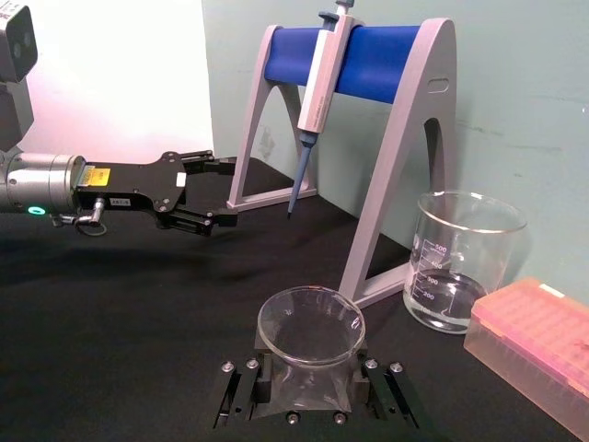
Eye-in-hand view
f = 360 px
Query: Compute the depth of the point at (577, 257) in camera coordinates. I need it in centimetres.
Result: The point at (577, 257) appears at a camera distance of 32.4 cm.
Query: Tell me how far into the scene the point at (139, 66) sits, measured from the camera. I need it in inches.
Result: The camera sees the point at (139, 66) at a depth of 36.7 in.
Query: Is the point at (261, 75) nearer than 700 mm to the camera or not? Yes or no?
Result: Yes.
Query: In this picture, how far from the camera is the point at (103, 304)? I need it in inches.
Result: The distance from the camera to the point at (103, 304) is 14.7 in.
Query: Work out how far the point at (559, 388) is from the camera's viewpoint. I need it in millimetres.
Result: The point at (559, 388) appears at a camera distance of 265 mm.
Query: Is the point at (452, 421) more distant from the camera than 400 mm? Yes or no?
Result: No.
